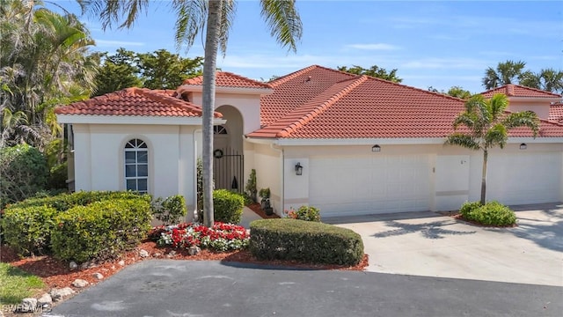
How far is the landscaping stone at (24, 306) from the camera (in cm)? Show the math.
Edge pixels: (15, 305), (37, 305)
Physical size ≈ 35.0 cm
Size in the image = 37 - 15 = 22 px
Focal length ≈ 420 px
Depth = focal length * physical size / size in the image = 420 * 35.0 / 22 = 668.2 cm
